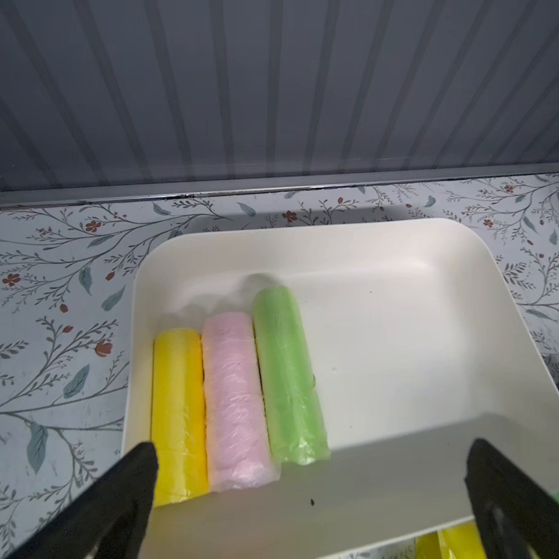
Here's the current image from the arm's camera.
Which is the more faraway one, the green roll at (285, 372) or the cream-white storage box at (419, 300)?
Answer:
the cream-white storage box
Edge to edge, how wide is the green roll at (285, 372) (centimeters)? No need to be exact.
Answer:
approximately 5 cm
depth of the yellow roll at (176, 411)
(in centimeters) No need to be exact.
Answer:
approximately 26 cm
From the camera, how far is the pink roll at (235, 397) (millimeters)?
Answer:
approximately 264 mm
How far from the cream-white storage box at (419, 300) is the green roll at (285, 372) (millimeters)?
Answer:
approximately 199 mm
